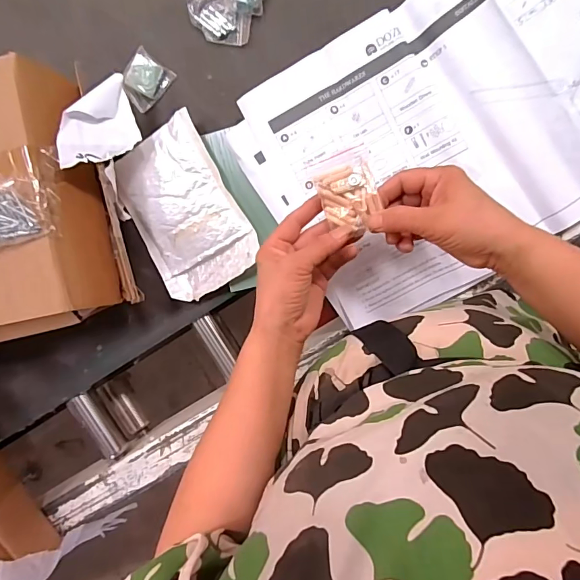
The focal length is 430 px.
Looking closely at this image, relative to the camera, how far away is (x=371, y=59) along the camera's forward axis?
0.431 meters

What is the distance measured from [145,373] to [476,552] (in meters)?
1.178

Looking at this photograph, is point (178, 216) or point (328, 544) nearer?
point (328, 544)

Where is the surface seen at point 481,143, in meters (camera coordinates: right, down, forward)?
(0.195, -0.149, 0.437)

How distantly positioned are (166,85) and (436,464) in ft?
1.519

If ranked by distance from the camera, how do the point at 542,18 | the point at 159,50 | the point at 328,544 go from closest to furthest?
the point at 328,544
the point at 542,18
the point at 159,50

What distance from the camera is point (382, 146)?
1.473ft

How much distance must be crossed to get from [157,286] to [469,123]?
1.242ft

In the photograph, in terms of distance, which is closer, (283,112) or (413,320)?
(413,320)

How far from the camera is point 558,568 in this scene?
16.2 centimetres

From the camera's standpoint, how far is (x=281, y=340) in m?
0.364

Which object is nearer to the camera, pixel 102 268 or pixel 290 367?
pixel 290 367

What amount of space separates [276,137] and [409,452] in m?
0.348

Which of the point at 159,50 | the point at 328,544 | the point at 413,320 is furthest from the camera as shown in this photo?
the point at 159,50

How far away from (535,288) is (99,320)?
0.463 m

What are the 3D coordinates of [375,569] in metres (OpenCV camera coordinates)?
(0.036, 0.117, 0.178)

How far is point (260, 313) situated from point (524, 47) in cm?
36.6

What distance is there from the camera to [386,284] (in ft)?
1.526

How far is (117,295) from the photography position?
47.4 cm

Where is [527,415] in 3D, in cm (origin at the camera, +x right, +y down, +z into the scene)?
(11.3, 6.0, 20.3)

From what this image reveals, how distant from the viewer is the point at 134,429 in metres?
0.621

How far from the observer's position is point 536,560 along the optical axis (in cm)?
16.6

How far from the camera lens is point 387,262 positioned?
46.4 centimetres
